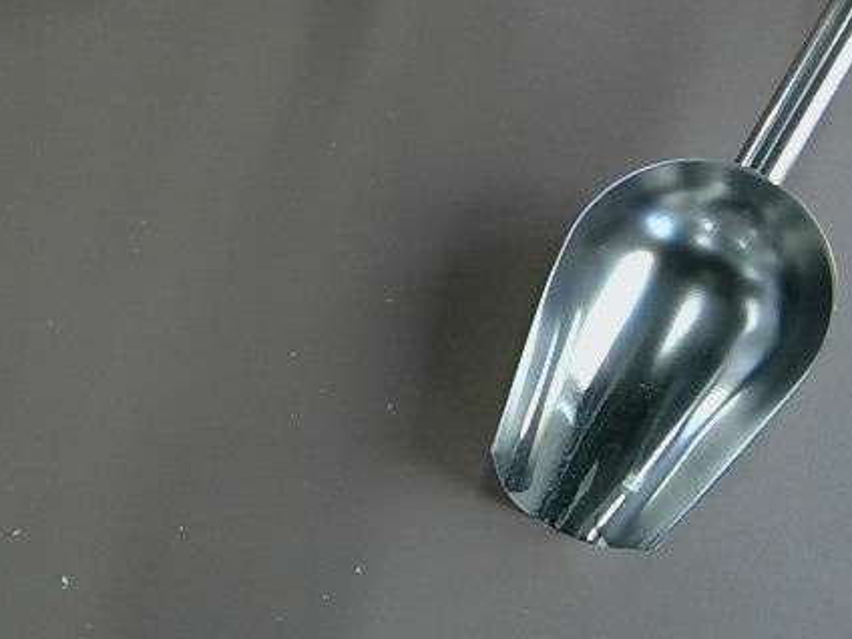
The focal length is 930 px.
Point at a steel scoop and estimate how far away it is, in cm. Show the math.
Location: (684, 316)
Edges: (614, 185), (833, 294)
Apparent span = √((833 − 614)² + (294 − 185)²) = 245 px
Real span ≈ 8.4 cm
Depth = focal length × real span / apparent span = 930 × 8.4 / 245 = 31.9 cm
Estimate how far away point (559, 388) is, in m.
0.345
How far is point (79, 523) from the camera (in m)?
0.359
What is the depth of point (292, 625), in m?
0.350
